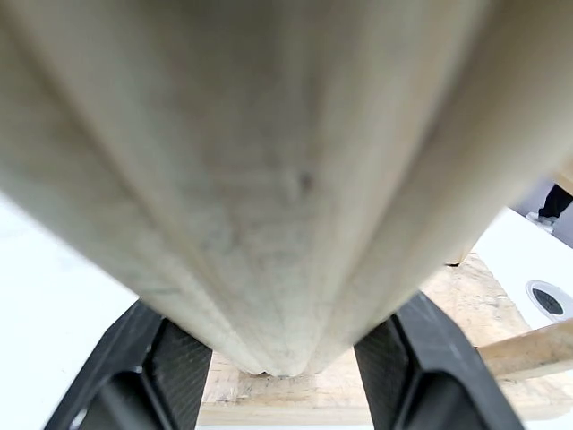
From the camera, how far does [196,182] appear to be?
0.127ft

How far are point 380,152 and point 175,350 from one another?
61 mm

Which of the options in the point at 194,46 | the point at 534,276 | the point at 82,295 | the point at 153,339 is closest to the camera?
the point at 194,46

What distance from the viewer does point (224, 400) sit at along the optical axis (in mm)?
106

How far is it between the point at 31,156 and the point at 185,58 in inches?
0.98

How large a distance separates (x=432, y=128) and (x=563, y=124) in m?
0.02

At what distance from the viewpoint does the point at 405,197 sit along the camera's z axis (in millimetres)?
42

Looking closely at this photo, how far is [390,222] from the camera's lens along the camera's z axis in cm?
4.6

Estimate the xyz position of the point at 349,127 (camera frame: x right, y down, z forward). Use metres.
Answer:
(0.008, -0.013, 0.034)

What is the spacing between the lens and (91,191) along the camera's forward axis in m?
0.04

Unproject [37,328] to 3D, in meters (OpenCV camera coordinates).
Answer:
(-0.142, 0.056, 0.156)

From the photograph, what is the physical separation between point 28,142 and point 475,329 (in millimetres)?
204

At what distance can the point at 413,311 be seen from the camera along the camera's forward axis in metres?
0.06

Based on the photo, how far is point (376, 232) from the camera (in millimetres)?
48

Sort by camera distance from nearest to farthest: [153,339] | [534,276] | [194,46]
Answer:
[194,46]
[153,339]
[534,276]

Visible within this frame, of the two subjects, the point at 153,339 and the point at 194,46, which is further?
the point at 153,339

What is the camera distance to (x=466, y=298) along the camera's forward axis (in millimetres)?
176

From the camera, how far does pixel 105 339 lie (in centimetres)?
6.1

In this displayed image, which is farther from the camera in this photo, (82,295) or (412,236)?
(82,295)

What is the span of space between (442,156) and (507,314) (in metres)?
0.19

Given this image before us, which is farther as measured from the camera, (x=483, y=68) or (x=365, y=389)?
(x=365, y=389)

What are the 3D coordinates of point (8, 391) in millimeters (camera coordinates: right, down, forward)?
(-137, 79, 131)
